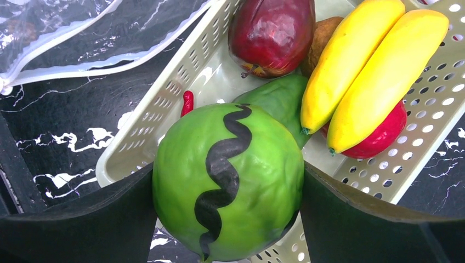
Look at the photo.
**Question:** If paint floods the photo upward from the bottom, does the striped green melon at <227, 181> stay clear of it longer than the chili at <188, 103>?
**Answer:** no

**Question:** Reading the photo as a north-up map, which of the striped green melon at <227, 181> or the chili at <188, 103> would you reach first when walking in from its southern edge?
**Answer:** the striped green melon

